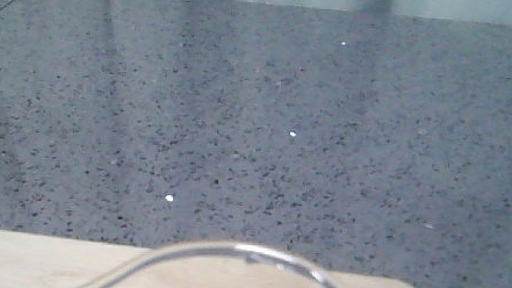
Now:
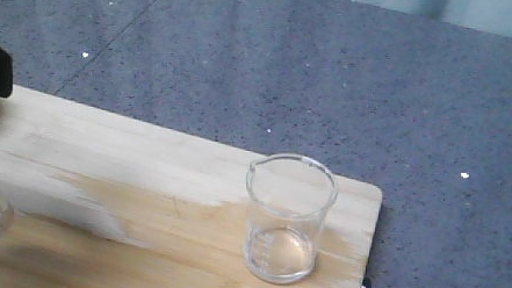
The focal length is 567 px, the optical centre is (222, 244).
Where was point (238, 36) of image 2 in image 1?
[105, 61]
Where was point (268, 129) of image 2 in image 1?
[168, 196]
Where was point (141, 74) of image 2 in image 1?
out of view
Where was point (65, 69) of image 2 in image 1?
out of view
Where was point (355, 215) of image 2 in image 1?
out of view
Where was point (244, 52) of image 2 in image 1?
[116, 82]
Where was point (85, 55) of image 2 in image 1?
out of view
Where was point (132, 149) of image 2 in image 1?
out of view
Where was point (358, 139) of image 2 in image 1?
[330, 192]
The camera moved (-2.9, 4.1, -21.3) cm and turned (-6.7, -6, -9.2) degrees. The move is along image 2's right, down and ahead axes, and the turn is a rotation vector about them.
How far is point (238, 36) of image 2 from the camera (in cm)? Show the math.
In image 1: (105, 61)
Lens distortion: small
Without the rotation = (105, 61) rotated by (6.7, 6, 9.2) degrees = (199, -25)
Disparity in y = -25 - 36 = -61 px
Pixels from centre = -25 - 244 = -269 px
Depth = (focal length * move down - pixels from centre * move ahead) / disparity = (567 * 4.1 - (-269) * (-21.3)) / (-61) = (2324.7 - 5729.7) / (-61) = -3405 / (-61) = 55.8 cm
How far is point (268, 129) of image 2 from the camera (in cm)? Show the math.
In image 1: (168, 196)
Lens distortion: small
Without the rotation = (168, 196) rotated by (6.7, 6, 9.2) degrees = (241, 125)
Disparity in x = 241 - 268 = -27 px
Pixels from centre = 241 - 222 = 19 px
Depth = (focal length * move right - pixels from centre * move ahead) / disparity = (567 * (-2.9) - 19 * (-21.3)) / (-27) = (-1644.3 - (-404.7)) / (-27) = -1239.6 / (-27) = 45.9 cm
